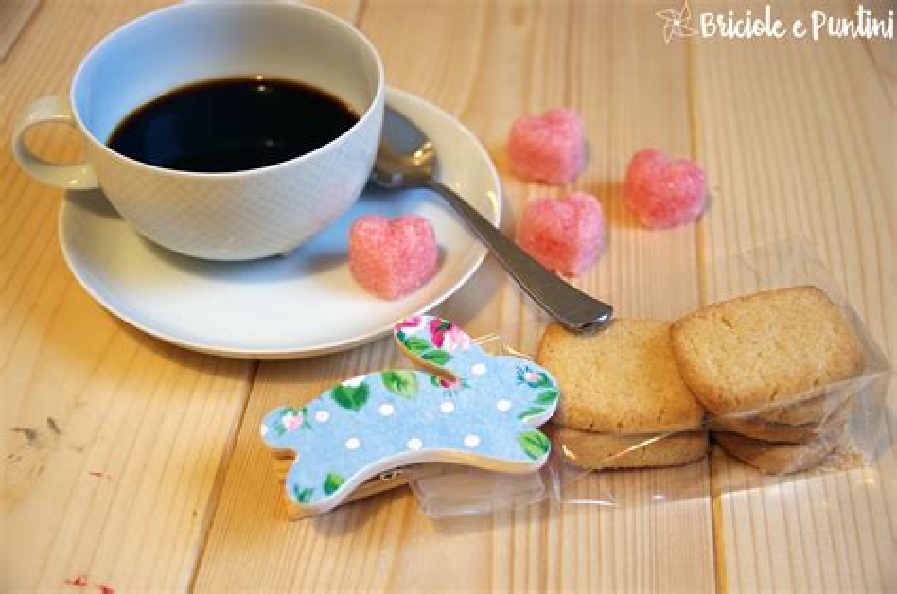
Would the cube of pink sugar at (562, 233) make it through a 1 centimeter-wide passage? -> no
